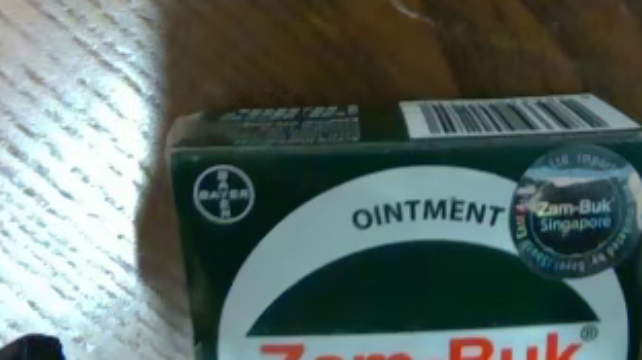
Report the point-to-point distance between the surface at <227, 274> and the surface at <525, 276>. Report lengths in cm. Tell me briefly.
roughly 3.9 cm
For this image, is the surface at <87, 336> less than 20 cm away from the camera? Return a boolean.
true
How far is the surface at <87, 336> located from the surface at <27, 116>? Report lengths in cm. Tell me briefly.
It comes to 4.2 cm.
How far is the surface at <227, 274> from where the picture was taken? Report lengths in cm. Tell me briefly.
Approximately 8.9 cm.
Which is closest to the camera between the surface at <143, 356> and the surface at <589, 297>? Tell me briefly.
the surface at <589, 297>
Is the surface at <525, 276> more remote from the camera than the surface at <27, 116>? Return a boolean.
false
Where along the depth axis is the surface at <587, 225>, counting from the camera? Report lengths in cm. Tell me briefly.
The camera is 8.5 cm from the surface at <587, 225>.
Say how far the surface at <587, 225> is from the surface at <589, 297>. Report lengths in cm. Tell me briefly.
Somewhere around 1.0 cm.
